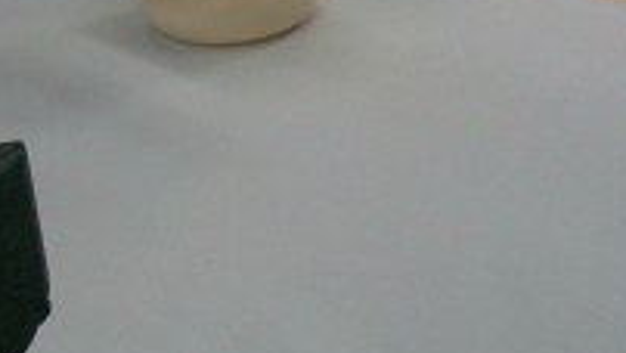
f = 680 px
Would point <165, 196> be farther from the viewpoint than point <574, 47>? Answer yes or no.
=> No.
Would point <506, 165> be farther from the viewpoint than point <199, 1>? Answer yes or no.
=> No.
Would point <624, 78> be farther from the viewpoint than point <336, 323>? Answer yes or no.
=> Yes.
